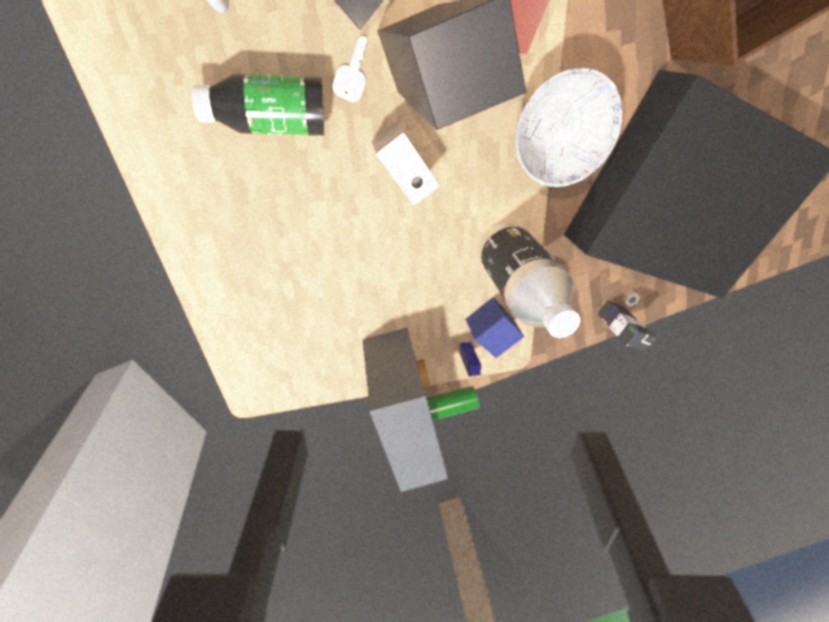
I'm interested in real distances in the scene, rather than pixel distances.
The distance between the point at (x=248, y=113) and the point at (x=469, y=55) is 21.3 centimetres.
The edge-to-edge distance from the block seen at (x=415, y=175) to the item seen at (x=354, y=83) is 3.9 centimetres.
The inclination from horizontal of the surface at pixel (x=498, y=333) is 1°.
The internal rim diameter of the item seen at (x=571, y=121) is 10.6 centimetres.
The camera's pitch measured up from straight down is 35°.
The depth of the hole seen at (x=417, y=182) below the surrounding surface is 1.9 centimetres.
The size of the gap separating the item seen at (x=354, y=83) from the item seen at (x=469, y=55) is 1.1 centimetres.
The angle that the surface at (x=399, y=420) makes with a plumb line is 90°.
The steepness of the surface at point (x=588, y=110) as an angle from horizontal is 51°.
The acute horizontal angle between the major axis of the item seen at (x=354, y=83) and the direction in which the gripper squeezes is 66°.
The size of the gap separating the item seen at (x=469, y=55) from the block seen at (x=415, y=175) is 2.7 centimetres.
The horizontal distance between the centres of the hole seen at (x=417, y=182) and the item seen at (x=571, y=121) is 16.0 centimetres.
